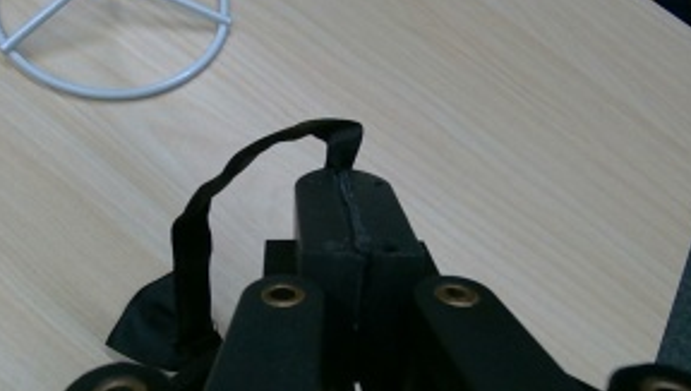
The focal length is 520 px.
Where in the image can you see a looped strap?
[202,202]

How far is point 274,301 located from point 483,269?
0.803 ft

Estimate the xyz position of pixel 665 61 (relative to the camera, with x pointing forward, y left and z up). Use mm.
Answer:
(422, -244, 104)

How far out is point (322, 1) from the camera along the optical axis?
34.0 cm

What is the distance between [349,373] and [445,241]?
0.728 feet

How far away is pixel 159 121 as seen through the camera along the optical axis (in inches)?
10.72

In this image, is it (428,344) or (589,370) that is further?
(589,370)

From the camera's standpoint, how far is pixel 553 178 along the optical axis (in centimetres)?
34.3

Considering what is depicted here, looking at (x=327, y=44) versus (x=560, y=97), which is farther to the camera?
(x=560, y=97)

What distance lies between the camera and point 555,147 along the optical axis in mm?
353

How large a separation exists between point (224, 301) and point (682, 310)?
1.304 m

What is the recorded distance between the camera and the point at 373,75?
32.9 cm

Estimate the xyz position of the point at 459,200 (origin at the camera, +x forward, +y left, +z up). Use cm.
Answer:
(31.4, -6.6, -0.3)

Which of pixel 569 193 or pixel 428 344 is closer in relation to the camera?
pixel 428 344

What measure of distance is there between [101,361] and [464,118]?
24.9 centimetres

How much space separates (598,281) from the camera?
324 mm

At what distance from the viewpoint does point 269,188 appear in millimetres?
279

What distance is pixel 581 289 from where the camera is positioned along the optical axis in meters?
0.318
